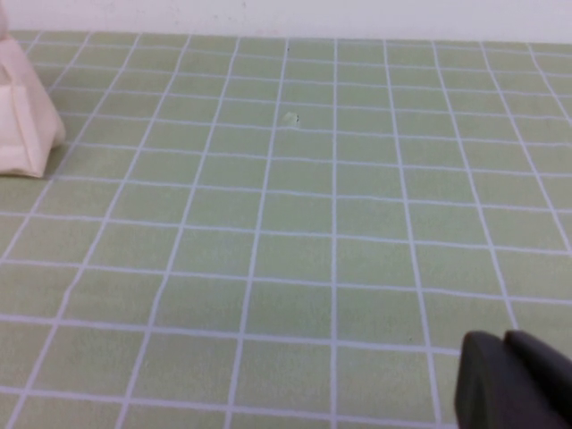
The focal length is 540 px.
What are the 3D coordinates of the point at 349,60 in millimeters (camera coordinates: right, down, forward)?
(62, -160, 523)

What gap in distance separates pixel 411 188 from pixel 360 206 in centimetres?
4.4

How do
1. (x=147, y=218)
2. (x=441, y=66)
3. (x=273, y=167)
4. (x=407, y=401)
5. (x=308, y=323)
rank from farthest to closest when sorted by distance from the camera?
(x=441, y=66), (x=273, y=167), (x=147, y=218), (x=308, y=323), (x=407, y=401)

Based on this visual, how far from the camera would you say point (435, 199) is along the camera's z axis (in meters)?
0.374

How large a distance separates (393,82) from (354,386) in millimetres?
315

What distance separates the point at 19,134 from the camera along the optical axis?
34.5 centimetres

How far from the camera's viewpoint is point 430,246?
1.119 ft

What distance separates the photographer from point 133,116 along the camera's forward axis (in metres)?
0.436

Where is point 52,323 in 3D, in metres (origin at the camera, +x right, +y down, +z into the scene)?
(-0.122, 0.051, 0.287)

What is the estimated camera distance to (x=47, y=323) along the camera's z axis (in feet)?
0.943

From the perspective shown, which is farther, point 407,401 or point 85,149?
point 85,149

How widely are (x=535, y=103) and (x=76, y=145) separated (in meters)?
0.383

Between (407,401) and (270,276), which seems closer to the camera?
(407,401)

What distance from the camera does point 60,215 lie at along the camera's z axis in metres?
0.348

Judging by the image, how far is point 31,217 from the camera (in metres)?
0.346

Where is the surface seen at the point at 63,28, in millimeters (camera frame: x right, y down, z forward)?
(-223, -200, 551)

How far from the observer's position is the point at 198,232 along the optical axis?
1.122ft

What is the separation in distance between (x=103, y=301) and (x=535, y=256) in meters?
0.258

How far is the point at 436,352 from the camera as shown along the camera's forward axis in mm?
284

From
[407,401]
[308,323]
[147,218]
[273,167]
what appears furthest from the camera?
[273,167]

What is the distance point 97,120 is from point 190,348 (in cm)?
23.2

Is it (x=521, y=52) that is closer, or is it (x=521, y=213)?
(x=521, y=213)

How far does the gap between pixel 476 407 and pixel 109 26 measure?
0.551 meters
